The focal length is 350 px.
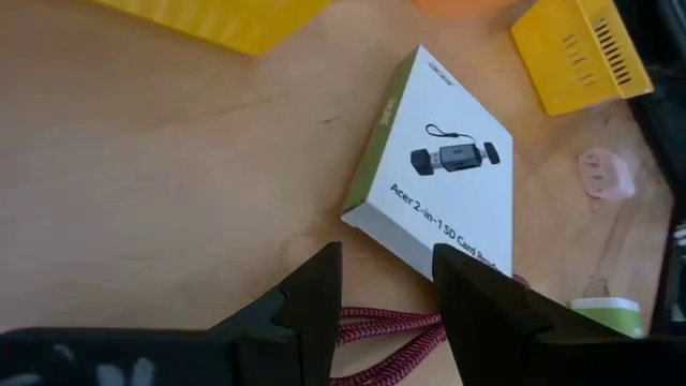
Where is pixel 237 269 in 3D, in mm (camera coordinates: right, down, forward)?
(-35, 23, 110)

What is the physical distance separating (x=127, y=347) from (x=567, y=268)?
0.29 meters

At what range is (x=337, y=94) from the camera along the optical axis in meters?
0.16

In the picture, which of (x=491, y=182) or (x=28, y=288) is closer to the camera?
(x=28, y=288)

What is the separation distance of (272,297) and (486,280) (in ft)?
0.15

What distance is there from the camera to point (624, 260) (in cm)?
33.6

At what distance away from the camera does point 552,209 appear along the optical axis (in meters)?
0.27

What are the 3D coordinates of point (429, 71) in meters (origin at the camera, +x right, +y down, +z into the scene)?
(0.044, -0.066, 0.182)

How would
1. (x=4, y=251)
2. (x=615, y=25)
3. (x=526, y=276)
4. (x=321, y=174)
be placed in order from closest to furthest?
1. (x=4, y=251)
2. (x=321, y=174)
3. (x=526, y=276)
4. (x=615, y=25)

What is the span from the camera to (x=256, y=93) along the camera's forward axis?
0.435ft

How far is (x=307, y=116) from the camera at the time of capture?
0.14 m

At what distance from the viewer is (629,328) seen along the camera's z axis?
0.21m

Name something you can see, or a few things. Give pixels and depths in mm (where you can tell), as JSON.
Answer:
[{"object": "box", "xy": [441, 171], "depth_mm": 153}, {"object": "maroon cord", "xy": [392, 325]}]

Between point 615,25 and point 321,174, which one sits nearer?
point 321,174

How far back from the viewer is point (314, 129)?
14.6cm

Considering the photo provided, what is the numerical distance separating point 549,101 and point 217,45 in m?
0.29

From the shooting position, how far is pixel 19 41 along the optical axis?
0.09 metres

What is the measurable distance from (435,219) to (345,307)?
49 mm
